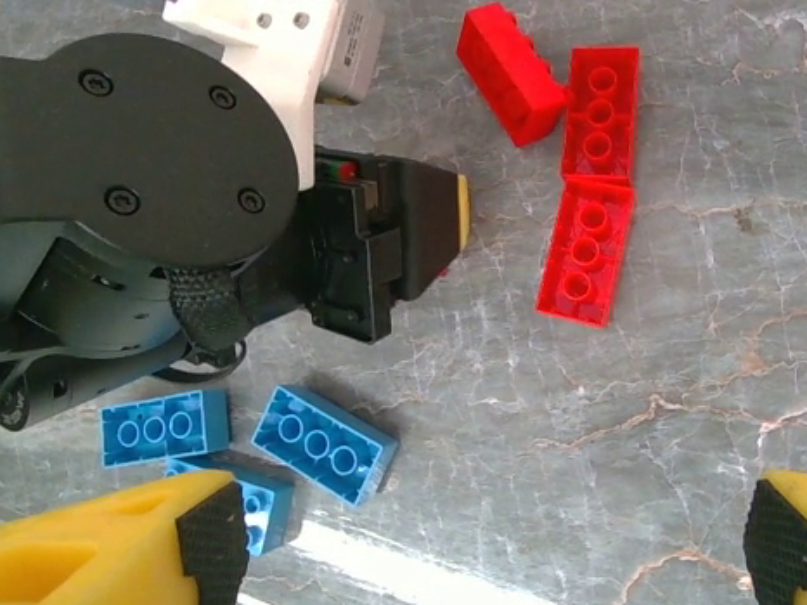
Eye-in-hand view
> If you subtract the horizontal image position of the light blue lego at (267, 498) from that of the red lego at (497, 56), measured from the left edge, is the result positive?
Yes.
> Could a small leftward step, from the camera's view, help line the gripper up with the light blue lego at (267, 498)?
Yes.
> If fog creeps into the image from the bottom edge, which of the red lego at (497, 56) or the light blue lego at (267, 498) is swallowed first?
The light blue lego.
